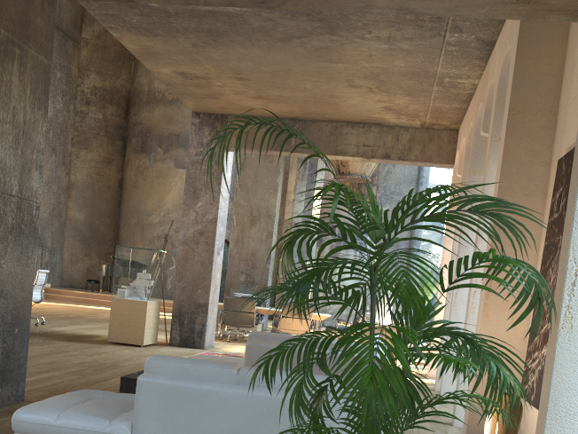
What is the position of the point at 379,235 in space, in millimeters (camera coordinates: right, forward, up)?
(355, 3108, -76)

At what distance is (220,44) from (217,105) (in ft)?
10.2

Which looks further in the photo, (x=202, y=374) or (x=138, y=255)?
(x=138, y=255)

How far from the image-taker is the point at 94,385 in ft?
24.6

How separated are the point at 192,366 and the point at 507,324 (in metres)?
3.27

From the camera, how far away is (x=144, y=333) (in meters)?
11.9

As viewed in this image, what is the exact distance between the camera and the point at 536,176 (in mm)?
6546

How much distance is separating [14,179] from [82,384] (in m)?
2.46

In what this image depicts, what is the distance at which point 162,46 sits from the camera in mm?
9665

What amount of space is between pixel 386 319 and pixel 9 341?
930 inches

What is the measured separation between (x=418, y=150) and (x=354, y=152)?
1.00 m

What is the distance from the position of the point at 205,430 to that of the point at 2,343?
102 inches

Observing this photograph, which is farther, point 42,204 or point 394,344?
point 42,204

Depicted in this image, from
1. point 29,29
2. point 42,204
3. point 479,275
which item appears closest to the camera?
point 479,275

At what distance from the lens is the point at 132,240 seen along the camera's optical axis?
90.0ft

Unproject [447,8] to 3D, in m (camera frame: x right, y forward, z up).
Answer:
(1.12, 5.96, 1.45)

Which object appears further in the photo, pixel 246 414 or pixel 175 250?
pixel 175 250

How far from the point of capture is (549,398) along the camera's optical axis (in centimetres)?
357

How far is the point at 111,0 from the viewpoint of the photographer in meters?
6.43

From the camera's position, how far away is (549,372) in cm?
363

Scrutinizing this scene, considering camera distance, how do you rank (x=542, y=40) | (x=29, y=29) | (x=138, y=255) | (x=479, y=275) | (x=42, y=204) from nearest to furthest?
(x=479, y=275), (x=29, y=29), (x=542, y=40), (x=42, y=204), (x=138, y=255)

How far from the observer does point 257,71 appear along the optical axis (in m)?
10.4

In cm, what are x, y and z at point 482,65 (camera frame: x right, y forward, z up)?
(214, 923, 165)
